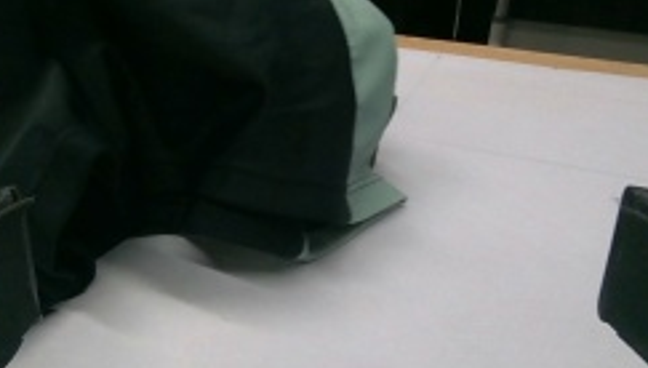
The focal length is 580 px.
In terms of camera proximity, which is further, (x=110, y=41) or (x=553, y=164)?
(x=553, y=164)

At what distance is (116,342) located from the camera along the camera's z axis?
0.610ft

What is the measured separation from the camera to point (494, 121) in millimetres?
342

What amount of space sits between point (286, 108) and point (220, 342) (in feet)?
0.27

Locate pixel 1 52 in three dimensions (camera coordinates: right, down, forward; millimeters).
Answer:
(-114, -47, 195)

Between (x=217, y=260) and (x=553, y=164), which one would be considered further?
(x=553, y=164)

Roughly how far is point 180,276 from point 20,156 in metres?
0.07

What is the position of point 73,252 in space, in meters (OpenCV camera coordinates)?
(-0.089, 0.024, 0.198)

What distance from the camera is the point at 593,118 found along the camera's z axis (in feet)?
1.14

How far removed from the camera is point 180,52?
0.20 metres

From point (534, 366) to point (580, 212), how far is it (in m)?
0.10

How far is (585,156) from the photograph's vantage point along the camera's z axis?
308mm

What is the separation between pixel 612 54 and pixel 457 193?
156.1 centimetres

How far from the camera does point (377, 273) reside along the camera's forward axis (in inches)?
8.75

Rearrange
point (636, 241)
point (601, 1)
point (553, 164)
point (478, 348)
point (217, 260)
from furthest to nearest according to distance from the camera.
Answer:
point (601, 1), point (553, 164), point (217, 260), point (478, 348), point (636, 241)

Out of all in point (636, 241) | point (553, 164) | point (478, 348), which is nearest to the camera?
point (636, 241)

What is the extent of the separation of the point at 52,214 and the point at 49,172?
14 mm

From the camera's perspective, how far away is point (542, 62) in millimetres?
479

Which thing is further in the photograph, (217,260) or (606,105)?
(606,105)

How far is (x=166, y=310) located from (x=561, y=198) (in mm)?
181

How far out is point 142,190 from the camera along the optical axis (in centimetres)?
21.7

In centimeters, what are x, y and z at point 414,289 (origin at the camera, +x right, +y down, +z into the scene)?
(3.2, 3.8, 21.5)

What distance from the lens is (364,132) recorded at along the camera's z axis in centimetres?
23.0
